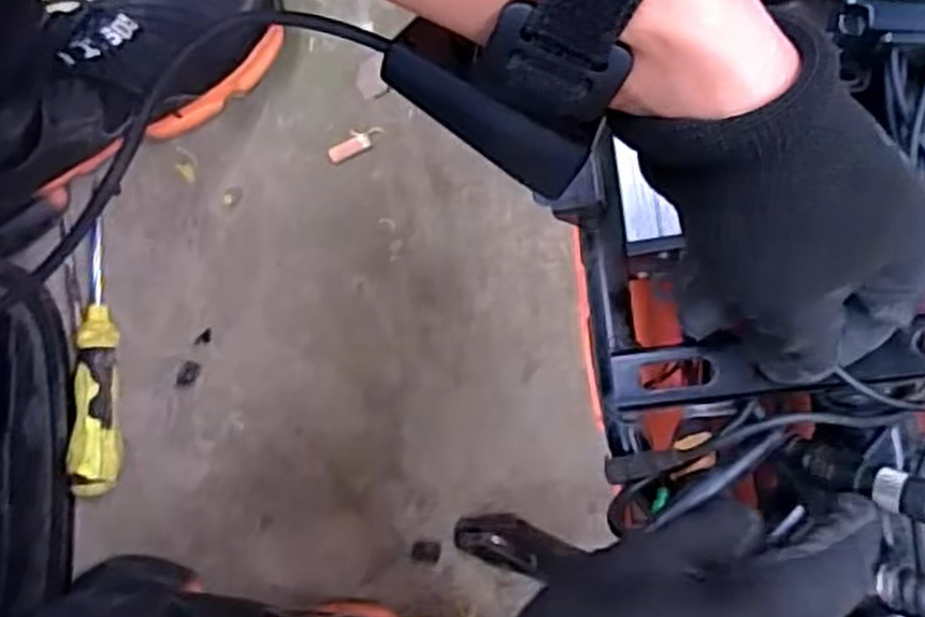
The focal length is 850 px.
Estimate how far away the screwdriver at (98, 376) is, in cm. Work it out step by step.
Opposite edges: (98, 221), (97, 498)
True size parallel to the image plane: about 18.3 cm
Size in pixels = sqrt((98 - 97)^2 + (498 - 221)^2) = 277 px
Depth = focal length * true size / size in pixels = 850 * 18.3 / 277 = 56.2 cm
